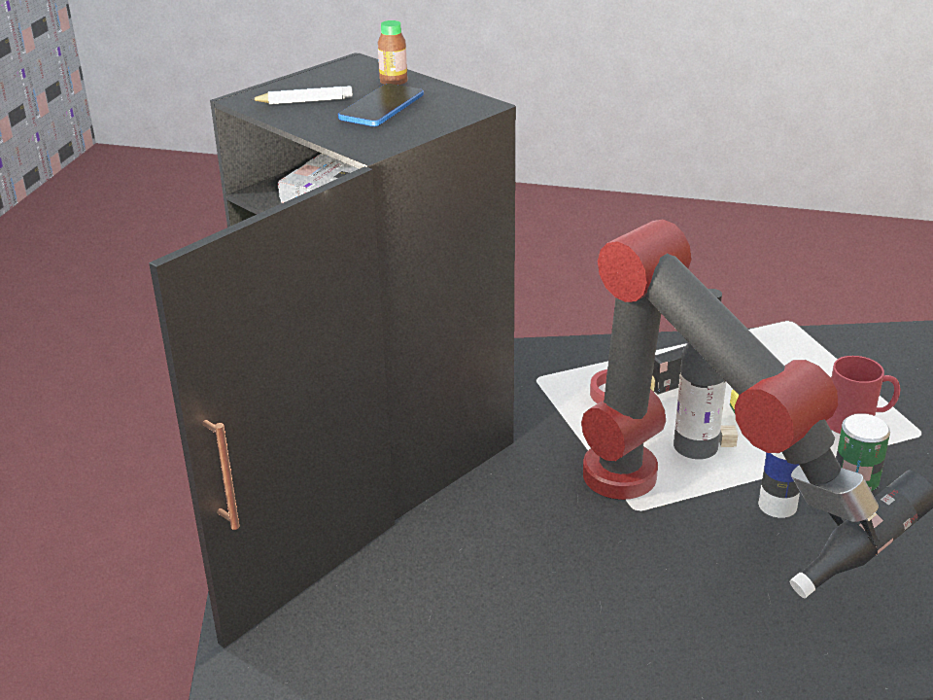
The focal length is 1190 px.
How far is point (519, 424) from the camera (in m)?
2.10
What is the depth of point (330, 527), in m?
1.75
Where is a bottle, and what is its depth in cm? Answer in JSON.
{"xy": [392, 53], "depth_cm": 177.9}
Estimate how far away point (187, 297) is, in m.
1.39
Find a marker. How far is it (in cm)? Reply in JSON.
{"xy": [305, 95], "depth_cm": 174.4}
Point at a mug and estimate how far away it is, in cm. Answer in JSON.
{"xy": [858, 389], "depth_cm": 200.2}
